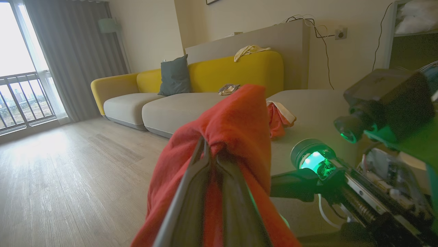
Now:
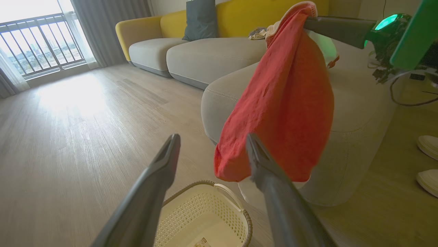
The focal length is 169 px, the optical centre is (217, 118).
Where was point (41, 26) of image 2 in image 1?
[11, 85]
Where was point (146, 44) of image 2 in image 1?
[122, 99]
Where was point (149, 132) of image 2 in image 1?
[121, 197]
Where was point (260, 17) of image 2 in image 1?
[228, 75]
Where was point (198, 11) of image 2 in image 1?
[172, 70]
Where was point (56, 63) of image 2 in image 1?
[22, 121]
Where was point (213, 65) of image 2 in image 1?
[188, 120]
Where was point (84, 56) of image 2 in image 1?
[55, 112]
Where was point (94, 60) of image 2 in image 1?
[66, 115]
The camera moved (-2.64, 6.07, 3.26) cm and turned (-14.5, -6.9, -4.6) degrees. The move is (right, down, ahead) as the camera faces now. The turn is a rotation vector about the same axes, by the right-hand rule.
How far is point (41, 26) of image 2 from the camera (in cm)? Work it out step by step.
Same point in image 1: (11, 85)
Lens distortion: too large to triangulate
Depth ≈ 241.4 cm
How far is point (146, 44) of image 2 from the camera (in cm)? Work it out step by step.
Same point in image 1: (122, 99)
Lens distortion: small
Without the rotation = (122, 99) rotated by (14.5, 6.9, 4.6) degrees = (146, 49)
Shift in y = 49 − 44 = 5 px, too small to triangulate
Depth ≈ 206.9 cm
